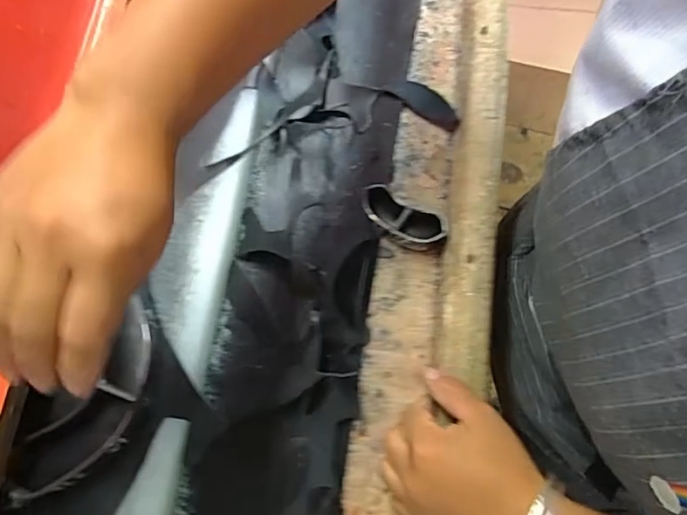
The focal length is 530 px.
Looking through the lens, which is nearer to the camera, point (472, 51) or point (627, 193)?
point (627, 193)

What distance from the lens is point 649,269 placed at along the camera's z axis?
0.223m

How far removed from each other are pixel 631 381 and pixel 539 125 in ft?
4.415

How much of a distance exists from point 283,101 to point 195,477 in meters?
0.362

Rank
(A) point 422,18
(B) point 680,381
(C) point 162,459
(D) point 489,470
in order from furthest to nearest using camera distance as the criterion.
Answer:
1. (A) point 422,18
2. (C) point 162,459
3. (D) point 489,470
4. (B) point 680,381

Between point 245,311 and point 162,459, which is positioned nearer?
point 162,459

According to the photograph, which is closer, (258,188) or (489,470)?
(489,470)

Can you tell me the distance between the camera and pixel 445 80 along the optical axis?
52.2 centimetres

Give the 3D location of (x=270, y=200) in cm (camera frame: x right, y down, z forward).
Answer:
(-7.3, -5.7, 52.0)

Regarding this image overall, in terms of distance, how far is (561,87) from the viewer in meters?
1.481

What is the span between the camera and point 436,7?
0.550 meters

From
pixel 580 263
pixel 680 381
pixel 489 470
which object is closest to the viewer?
pixel 680 381

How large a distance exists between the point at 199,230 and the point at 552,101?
1.271m

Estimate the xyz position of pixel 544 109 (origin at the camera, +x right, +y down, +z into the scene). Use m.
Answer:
(0.556, -0.410, 1.453)

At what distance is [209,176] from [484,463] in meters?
0.334

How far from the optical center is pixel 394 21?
55.1 cm

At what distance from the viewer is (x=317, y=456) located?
0.430 metres

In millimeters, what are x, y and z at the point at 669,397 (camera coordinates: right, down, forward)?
(132, 57, 213)

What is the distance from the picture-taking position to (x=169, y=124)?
268 mm

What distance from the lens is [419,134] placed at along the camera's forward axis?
51.1cm

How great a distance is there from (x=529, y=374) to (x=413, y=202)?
0.621 feet

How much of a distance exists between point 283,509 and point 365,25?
0.471 metres

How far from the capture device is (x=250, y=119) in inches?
20.29
